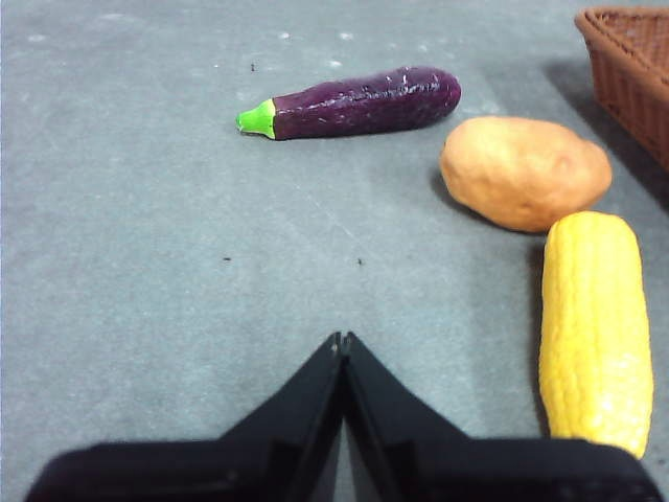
Input: Would you say the end effector should go up or down, in its camera view, to point directly at the eggplant?
Output: Up.
Input: How far forward along the gripper's axis does the eggplant sit relative to the gripper's fingertips in cm?
Output: 24.2 cm.
Input: What's the left-right separation from the fingertips to the eggplant in cm?
Output: Right 1.0 cm.
